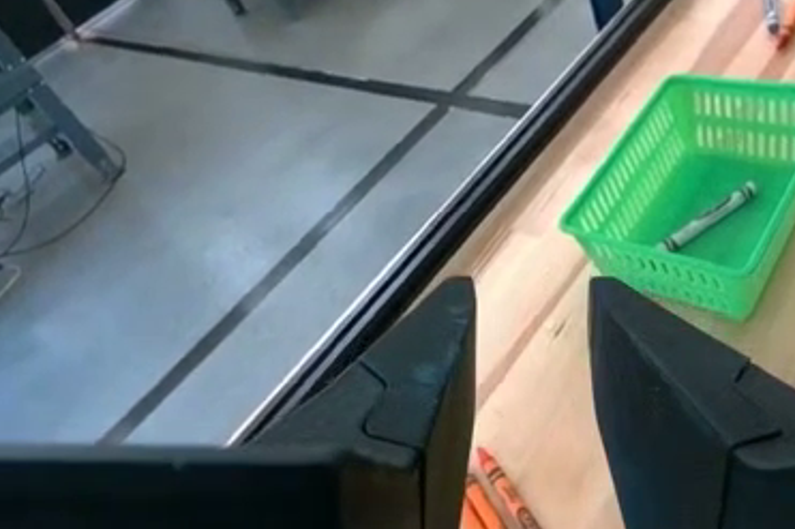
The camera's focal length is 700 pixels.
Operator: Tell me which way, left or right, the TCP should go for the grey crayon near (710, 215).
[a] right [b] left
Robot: a
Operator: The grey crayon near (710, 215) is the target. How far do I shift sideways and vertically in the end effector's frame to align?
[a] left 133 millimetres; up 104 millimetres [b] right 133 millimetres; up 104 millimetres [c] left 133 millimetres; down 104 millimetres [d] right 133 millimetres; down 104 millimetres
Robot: d
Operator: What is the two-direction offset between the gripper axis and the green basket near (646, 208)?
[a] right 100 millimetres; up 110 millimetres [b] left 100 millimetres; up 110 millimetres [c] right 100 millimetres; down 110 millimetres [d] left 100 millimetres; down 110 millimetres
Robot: c
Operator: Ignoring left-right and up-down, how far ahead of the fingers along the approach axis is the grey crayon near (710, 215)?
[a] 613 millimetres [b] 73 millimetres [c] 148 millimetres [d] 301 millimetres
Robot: d
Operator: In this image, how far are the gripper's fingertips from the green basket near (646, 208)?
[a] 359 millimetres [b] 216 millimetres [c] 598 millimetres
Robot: a
